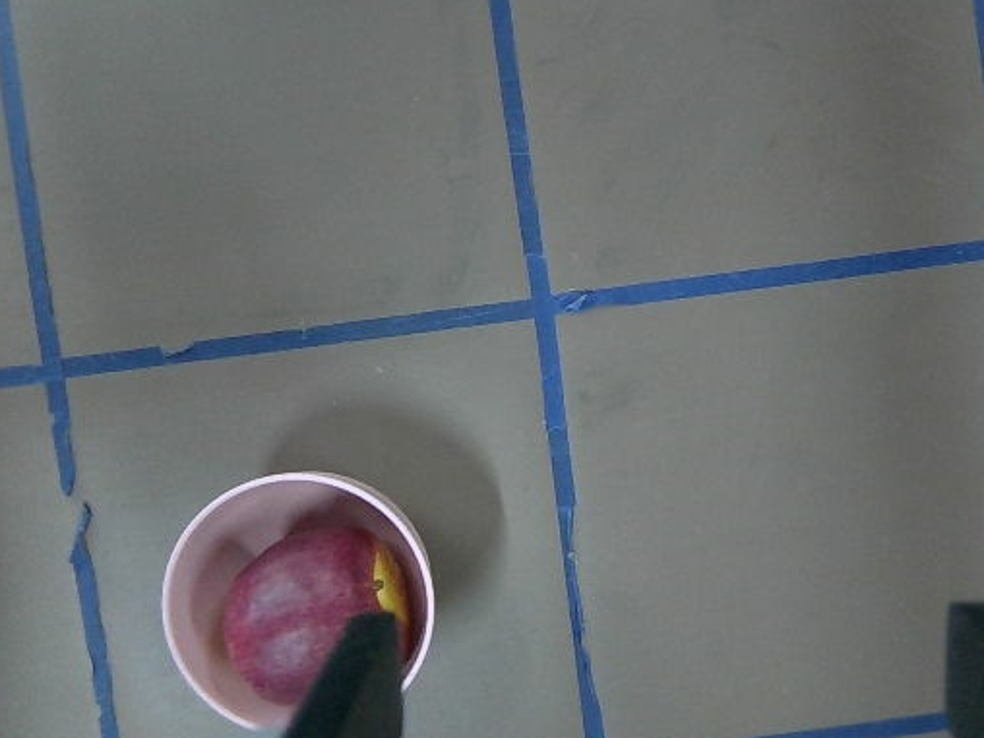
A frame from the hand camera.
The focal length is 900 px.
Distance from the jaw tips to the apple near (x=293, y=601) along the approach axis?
Roughly 21.4 cm ahead of the tips.

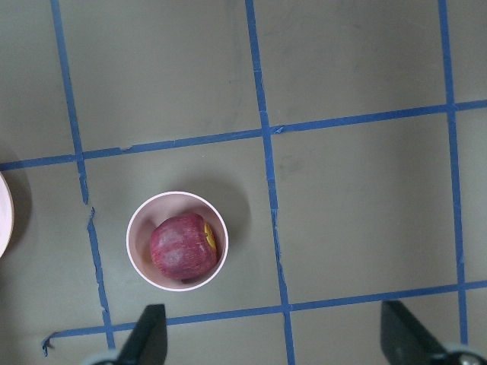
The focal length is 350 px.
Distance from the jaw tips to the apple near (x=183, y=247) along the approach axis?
Roughly 23.2 cm ahead of the tips.

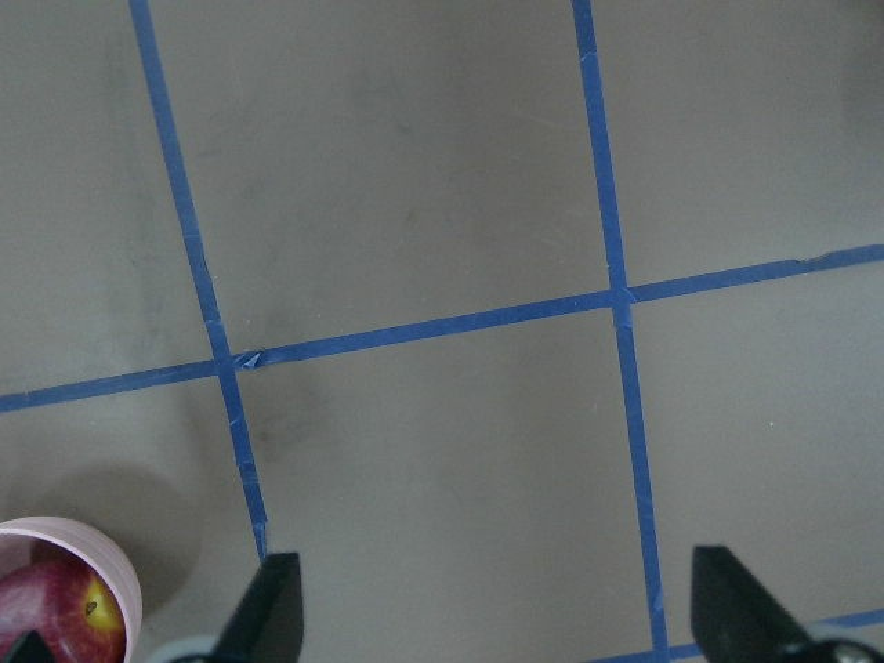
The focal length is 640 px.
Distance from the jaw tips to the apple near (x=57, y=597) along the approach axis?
Roughly 16.7 cm ahead of the tips.

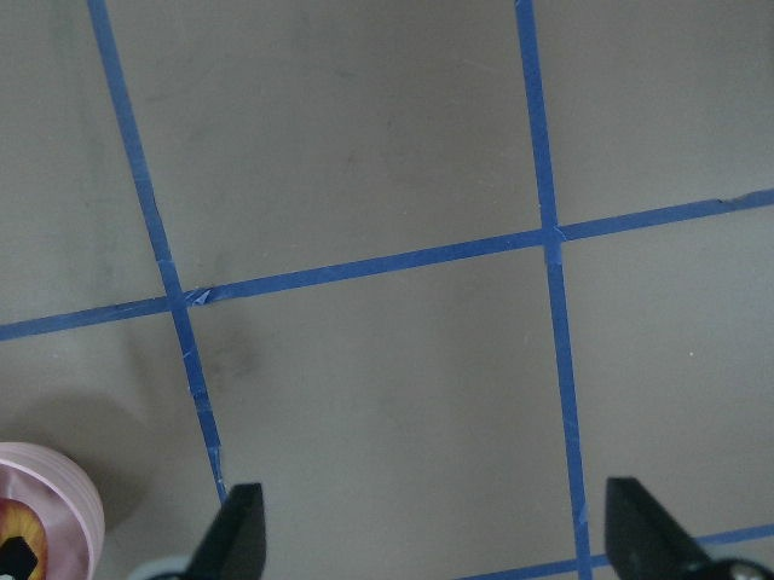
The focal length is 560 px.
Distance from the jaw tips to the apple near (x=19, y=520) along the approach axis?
Roughly 14.3 cm ahead of the tips.

